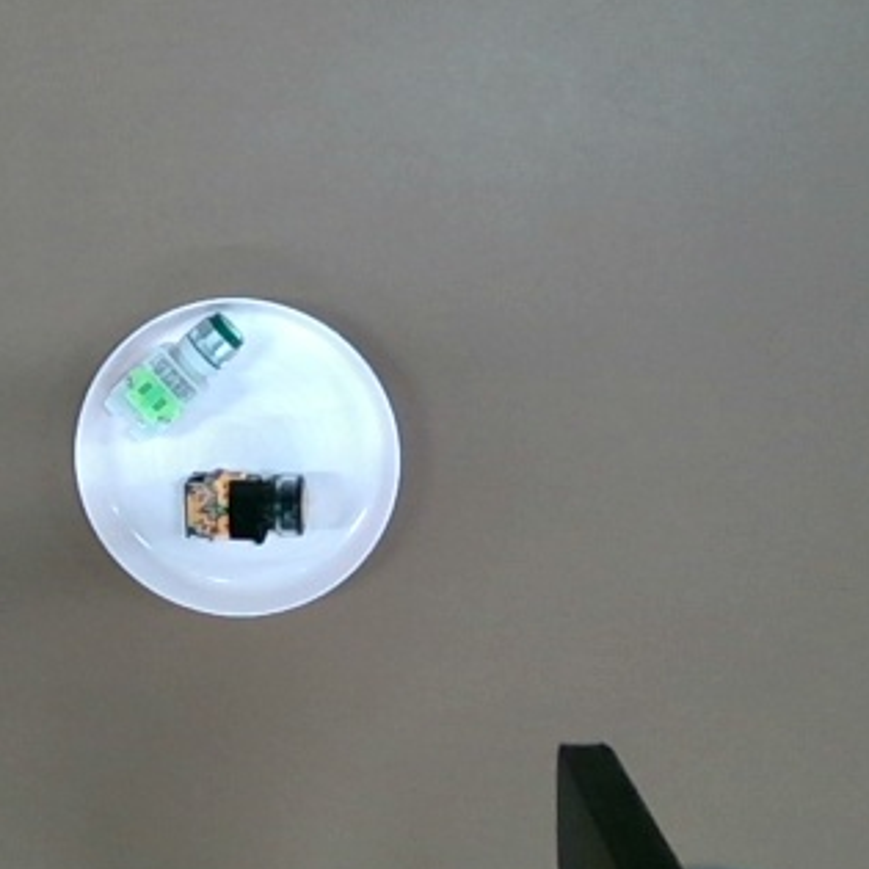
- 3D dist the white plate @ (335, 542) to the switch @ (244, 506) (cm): 6.1
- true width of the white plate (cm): 18.7
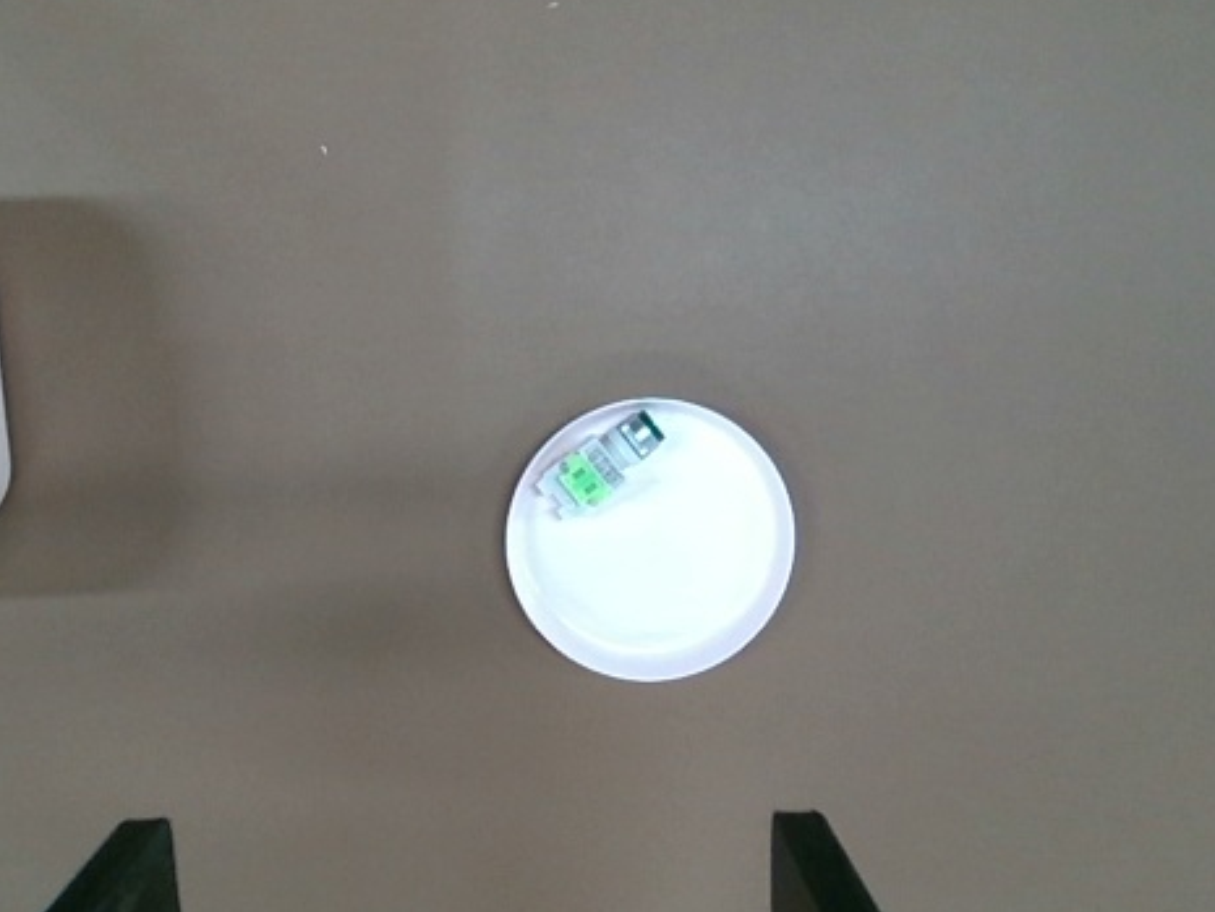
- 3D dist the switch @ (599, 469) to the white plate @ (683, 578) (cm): 9.7
